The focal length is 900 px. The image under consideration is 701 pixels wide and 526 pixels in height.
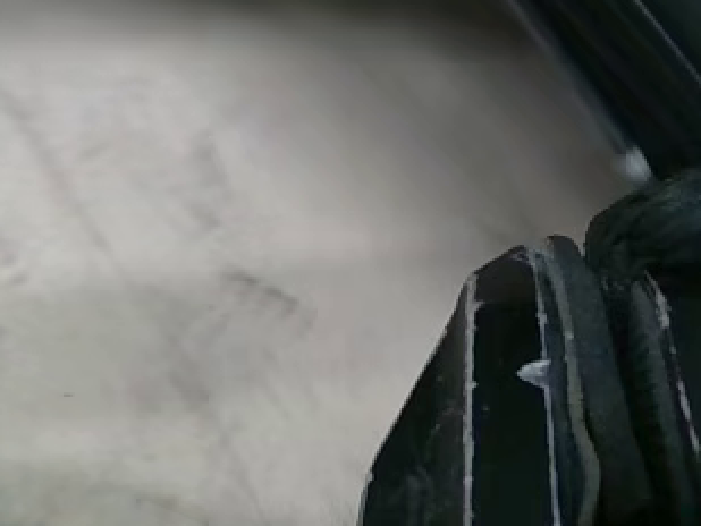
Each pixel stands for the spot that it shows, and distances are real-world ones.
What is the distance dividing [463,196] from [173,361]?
0.170ft

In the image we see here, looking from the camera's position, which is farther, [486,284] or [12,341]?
[12,341]

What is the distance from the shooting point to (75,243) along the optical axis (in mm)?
120

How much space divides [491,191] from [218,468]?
60 mm

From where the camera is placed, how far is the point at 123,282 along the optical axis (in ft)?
0.394

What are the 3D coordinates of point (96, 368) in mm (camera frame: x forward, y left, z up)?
(115, 30, -12)

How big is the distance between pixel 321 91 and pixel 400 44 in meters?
0.017

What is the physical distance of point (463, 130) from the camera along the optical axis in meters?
0.147

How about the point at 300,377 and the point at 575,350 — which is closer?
the point at 575,350

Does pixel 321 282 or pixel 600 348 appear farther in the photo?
pixel 321 282

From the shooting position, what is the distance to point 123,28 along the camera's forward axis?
132 millimetres

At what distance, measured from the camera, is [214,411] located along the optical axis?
0.118m

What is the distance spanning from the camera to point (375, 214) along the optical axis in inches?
5.37

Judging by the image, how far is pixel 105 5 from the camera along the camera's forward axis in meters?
0.132

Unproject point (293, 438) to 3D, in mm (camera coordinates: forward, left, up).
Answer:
(120, 7, -22)

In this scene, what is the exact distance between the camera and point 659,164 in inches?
3.67

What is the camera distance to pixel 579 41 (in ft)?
0.303

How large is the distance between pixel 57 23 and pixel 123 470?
6.2 cm

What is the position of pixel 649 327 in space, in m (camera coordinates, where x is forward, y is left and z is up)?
(0.071, -0.024, -0.005)

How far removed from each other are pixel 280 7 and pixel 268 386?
0.060 m

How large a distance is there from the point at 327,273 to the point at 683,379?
0.071 metres
